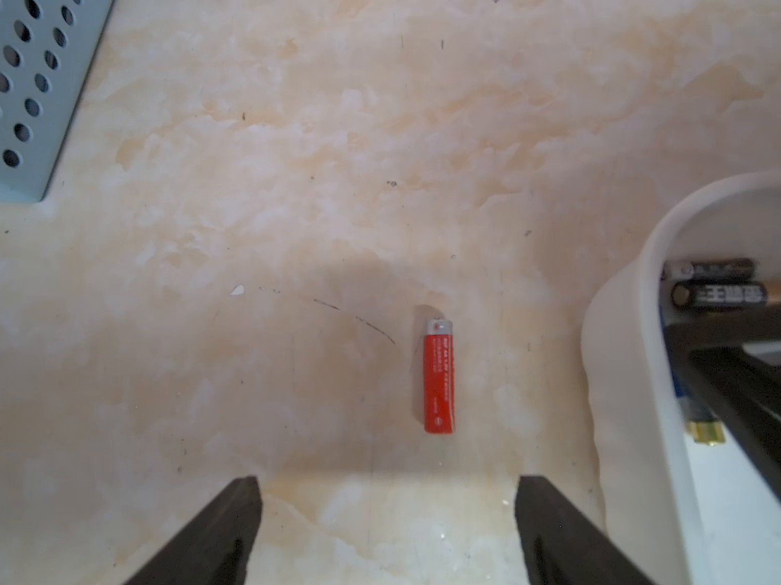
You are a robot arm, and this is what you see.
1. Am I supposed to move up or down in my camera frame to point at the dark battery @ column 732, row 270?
up
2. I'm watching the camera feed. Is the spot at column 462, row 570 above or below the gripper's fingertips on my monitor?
below
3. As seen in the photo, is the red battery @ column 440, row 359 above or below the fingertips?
above
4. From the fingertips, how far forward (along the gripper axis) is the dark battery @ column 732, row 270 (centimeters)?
about 8.6 centimetres
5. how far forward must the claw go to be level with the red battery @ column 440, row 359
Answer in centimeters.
about 6.6 centimetres
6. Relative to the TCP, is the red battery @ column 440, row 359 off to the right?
yep
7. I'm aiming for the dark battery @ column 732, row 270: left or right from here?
right
